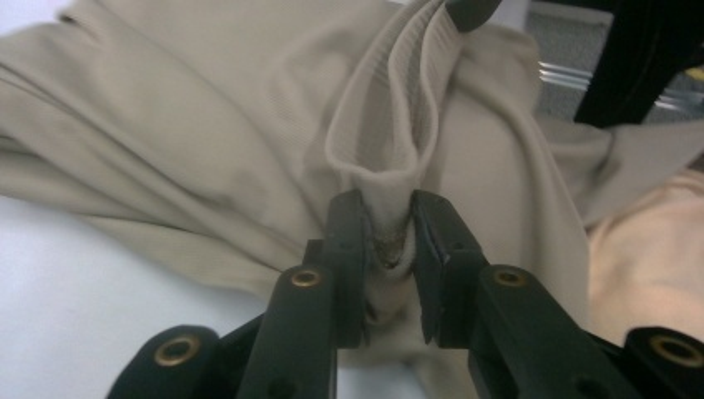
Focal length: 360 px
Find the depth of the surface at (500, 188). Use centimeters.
14
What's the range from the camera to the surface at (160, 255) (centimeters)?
13
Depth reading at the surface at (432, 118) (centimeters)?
12
